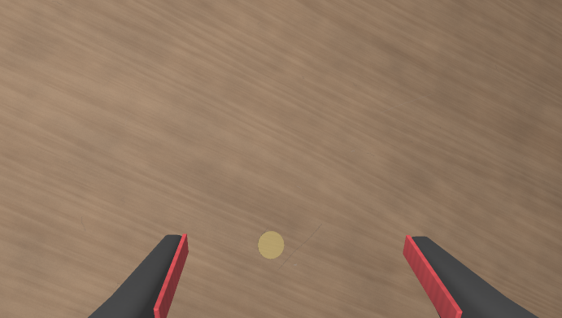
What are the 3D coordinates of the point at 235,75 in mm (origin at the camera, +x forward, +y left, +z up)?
(315, 44, 80)

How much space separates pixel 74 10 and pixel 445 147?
38.7cm

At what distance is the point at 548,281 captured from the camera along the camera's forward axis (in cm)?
36.9

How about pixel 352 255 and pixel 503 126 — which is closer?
pixel 352 255

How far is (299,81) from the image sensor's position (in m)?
0.33

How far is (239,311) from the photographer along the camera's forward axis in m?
0.28

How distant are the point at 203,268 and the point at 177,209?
0.06 m

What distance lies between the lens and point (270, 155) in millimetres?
312

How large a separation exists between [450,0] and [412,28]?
67 mm

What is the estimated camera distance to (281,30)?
0.33 metres

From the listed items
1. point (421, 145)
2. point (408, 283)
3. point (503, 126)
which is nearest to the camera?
point (408, 283)

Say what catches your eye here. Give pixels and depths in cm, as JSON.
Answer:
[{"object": "coin", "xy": [271, 245], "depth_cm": 29.8}]

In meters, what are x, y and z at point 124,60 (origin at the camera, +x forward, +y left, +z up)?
(0.290, 0.142, 0.089)

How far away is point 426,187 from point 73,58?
1.171 ft

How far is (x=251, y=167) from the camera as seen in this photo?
0.30 metres

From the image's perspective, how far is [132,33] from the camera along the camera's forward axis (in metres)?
0.29

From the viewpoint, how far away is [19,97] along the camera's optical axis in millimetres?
263

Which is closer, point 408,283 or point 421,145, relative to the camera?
point 408,283
